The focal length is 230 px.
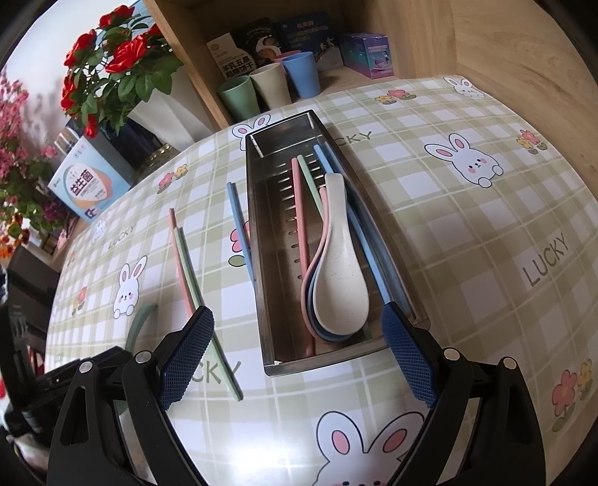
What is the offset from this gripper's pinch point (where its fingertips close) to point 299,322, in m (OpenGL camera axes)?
(0.002, -0.020, -0.040)

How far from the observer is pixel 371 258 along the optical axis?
0.17 meters

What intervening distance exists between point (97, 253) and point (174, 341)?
479 millimetres

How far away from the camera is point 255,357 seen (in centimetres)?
16.5

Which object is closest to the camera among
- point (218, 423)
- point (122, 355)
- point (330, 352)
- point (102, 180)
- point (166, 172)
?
point (330, 352)

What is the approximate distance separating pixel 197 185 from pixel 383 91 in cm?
36.5

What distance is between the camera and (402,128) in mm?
254

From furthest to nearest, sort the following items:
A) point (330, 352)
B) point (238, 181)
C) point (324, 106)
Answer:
point (324, 106), point (238, 181), point (330, 352)

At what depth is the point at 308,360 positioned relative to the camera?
0.12 m

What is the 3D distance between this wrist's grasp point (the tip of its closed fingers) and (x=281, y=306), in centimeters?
4.3

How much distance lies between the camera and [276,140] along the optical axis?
11.35 inches

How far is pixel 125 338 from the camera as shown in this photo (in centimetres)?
21.7

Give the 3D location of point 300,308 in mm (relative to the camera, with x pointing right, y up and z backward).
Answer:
(4, -47, -175)

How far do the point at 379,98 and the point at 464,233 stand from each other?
0.29 metres

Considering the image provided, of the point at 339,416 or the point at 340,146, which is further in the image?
the point at 340,146

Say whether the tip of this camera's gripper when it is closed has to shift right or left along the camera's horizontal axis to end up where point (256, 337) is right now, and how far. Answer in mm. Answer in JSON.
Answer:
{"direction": "left", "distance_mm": 32}

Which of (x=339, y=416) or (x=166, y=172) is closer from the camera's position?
(x=339, y=416)

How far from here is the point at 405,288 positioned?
0.12 m

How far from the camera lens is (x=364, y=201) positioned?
0.531 feet

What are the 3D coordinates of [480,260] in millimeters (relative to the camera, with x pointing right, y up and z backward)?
(150, -9, -143)

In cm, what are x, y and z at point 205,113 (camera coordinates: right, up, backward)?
(-18.5, 27.6, -39.1)

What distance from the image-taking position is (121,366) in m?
0.15

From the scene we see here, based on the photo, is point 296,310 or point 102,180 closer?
point 296,310

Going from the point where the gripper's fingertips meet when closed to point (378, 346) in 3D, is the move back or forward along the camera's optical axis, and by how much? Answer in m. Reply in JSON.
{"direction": "back", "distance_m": 0.018}

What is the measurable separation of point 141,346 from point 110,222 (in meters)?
0.37

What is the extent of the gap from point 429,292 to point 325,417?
11.5cm

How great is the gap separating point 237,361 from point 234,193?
0.644ft
